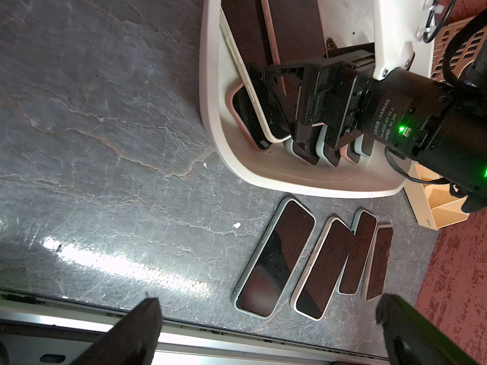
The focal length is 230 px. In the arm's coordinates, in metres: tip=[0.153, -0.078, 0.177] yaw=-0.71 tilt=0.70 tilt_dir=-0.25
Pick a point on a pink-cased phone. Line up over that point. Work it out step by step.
Pink-cased phone: at (296, 30)
Going straight down, the gripper lands at: (168, 206)
Gap right in the image ≈ 0.140 m
Gap up in the image ≈ 0.172 m
Image right, in the arm's axes = (cos(yaw), sin(yaw)) = (cos(-0.71), sin(-0.71)) = (0.758, -0.652)
Image up, in the arm's axes = (-sin(yaw), cos(yaw)) = (0.652, 0.758)
Move = gap right × image right + gap up × image up = 0.140 × (0.758, -0.652) + 0.172 × (0.652, 0.758) = (0.218, 0.039) m
New position = tip + move = (0.153, -0.078) + (0.218, 0.039) = (0.371, -0.039) m
Distance to move = √(0.218² + 0.039²) = 0.221 m
Lined up already (within 0.02 m)? 0.221 ≥ 0.02, so no
